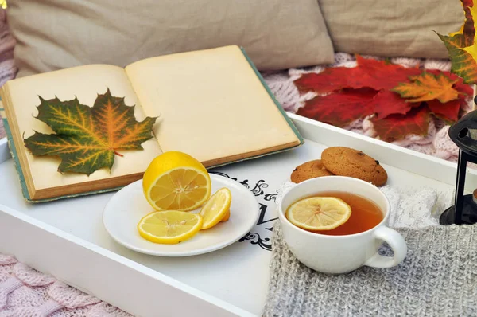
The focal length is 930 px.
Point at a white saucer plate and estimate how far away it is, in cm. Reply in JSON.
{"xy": [201, 242], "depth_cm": 87.9}
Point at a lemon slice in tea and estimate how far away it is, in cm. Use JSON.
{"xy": [319, 213], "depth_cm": 81.8}
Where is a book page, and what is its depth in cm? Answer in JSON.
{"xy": [208, 103], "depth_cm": 105.9}
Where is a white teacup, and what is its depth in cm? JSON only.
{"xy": [340, 244], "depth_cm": 78.8}
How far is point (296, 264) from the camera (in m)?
0.832
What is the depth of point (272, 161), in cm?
103.2
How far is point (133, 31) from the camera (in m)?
1.201
